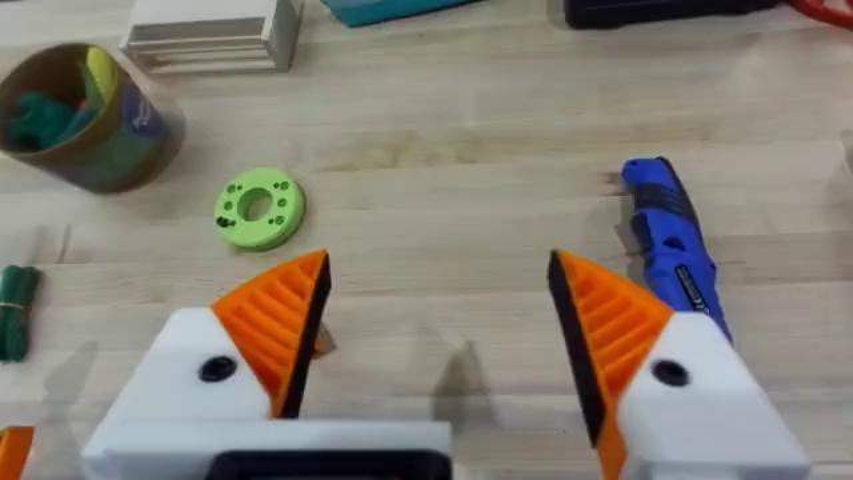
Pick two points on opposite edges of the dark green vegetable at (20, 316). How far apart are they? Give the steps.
Physical size ≈ 9.6 cm
Edges: (20, 267), (20, 362)
Apparent size = 362 - 267 = 95 px
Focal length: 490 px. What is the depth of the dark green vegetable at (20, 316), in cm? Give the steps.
Distance from the camera = focal length * physical size / apparent size = 490 * 9.6 / 95 = 49.5 cm
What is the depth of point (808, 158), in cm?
45.6
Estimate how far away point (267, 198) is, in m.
0.511
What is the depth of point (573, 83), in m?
0.520
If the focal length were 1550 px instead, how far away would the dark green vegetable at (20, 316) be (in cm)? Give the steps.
Distance from the camera = focal length * physical size / apparent size = 1550 * 9.6 / 95 = 156.6 cm
